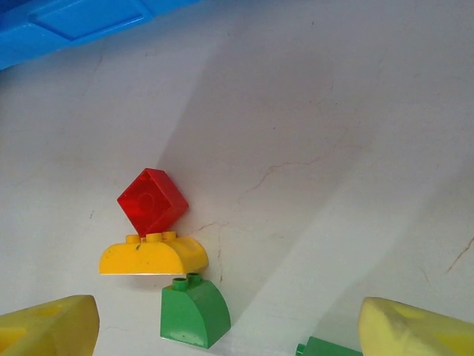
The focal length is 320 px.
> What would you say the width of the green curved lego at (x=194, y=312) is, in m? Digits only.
0.042
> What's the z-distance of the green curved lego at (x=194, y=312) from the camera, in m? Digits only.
0.177
